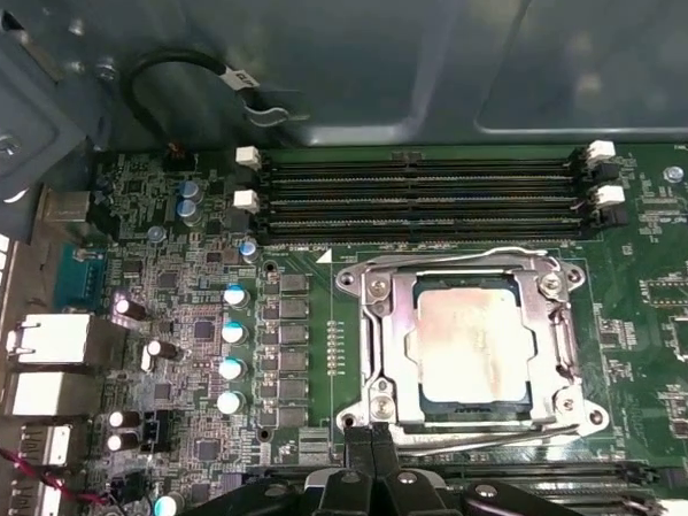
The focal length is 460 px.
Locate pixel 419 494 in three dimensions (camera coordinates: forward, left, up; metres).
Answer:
(0.101, -0.017, -0.053)

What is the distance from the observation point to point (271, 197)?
0.634 feet

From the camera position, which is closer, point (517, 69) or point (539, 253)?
point (517, 69)

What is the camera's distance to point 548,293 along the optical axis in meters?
0.181

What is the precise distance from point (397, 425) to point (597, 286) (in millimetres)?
101

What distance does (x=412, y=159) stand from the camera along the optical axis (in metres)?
0.204

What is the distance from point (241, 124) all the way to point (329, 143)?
1.56 inches

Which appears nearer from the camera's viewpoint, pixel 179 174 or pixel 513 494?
pixel 513 494

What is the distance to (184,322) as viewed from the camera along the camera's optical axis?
0.184 meters

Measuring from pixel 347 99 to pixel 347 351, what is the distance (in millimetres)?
100

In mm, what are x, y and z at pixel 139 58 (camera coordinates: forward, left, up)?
(153, 69, 67)

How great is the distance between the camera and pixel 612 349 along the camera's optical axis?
0.180 metres

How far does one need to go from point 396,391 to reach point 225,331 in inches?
2.71

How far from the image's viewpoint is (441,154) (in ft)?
0.672

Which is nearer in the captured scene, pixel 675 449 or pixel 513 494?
pixel 513 494

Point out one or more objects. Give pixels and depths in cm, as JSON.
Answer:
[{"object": "thin silver lever rod", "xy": [492, 440], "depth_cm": 16.7}, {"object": "cpu cover", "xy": [392, 334], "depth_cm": 17.6}]

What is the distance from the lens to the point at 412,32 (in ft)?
0.495

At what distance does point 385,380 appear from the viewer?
17.2cm
